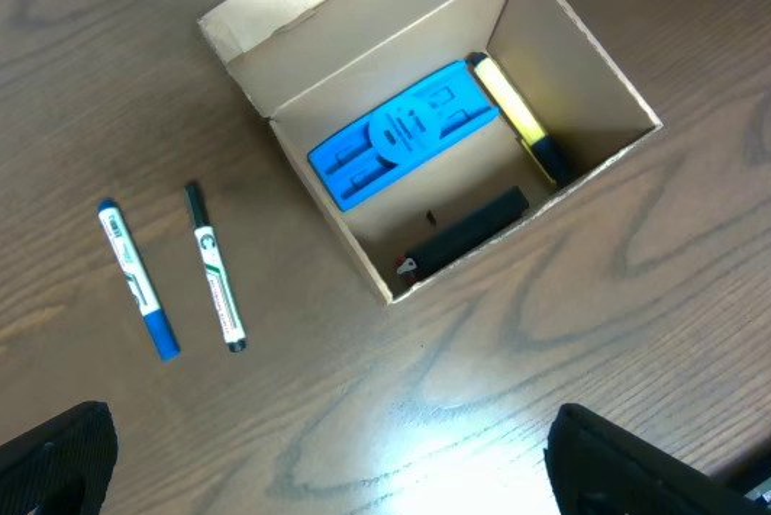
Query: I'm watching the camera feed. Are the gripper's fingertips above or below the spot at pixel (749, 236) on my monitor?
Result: below
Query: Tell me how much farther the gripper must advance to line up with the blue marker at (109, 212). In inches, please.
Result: 11.3 inches
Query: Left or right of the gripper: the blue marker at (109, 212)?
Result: left
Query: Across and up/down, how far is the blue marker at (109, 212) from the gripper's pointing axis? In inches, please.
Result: 6.9 inches to the left; 2.3 inches down
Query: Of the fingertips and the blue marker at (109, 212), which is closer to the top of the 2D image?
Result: the blue marker at (109, 212)
